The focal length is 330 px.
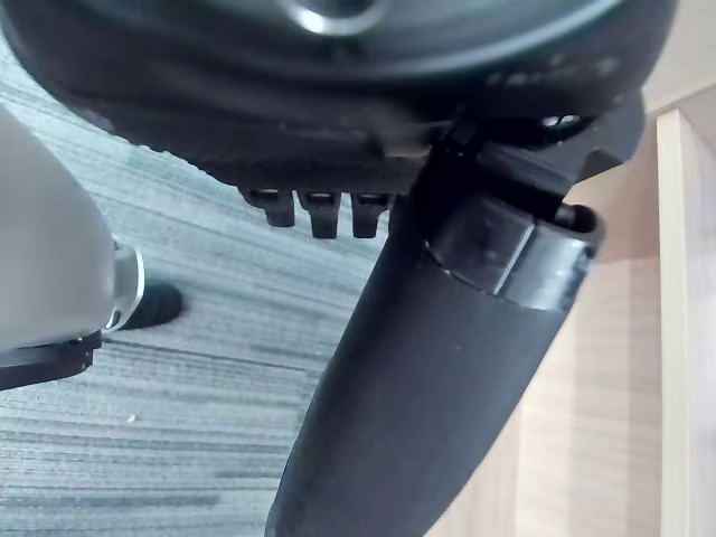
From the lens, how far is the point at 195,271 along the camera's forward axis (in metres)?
0.51

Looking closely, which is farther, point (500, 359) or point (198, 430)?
point (198, 430)

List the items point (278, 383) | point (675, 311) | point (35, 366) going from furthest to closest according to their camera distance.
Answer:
point (278, 383)
point (675, 311)
point (35, 366)

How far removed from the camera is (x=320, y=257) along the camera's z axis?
616mm

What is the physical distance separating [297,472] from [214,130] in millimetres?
64

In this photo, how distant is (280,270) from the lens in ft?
1.89

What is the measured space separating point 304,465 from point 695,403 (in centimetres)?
33.2

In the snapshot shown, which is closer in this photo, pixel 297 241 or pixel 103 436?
pixel 103 436

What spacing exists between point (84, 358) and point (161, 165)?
446mm

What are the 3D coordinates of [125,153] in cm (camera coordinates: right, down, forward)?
(-35.3, -19.1, 48.2)

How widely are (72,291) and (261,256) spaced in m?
0.44

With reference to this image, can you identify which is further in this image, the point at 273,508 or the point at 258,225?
the point at 258,225

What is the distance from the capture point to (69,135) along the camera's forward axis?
0.45 metres

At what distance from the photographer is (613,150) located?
61 mm

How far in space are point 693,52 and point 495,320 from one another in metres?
0.39

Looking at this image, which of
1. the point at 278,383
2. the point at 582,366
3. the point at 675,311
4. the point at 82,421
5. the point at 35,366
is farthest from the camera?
the point at 582,366

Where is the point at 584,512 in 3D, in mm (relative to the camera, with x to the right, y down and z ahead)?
(374, 397, 586)

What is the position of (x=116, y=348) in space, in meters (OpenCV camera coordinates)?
(-0.342, 0.083, 0.452)

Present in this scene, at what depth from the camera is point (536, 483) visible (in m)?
0.67

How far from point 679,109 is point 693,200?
0.296 ft

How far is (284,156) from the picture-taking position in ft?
0.21

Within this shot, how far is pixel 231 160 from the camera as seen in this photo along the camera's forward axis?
70mm

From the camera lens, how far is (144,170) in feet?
1.61
